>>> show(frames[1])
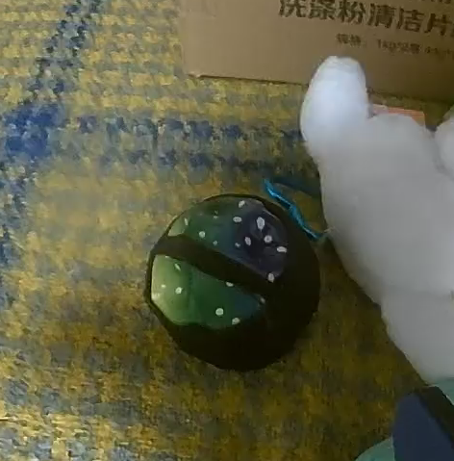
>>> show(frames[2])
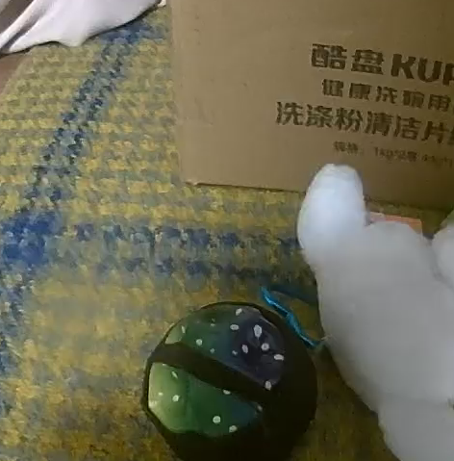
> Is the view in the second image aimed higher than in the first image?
yes
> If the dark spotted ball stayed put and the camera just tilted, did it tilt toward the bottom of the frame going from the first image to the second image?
no
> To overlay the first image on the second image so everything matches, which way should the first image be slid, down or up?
down
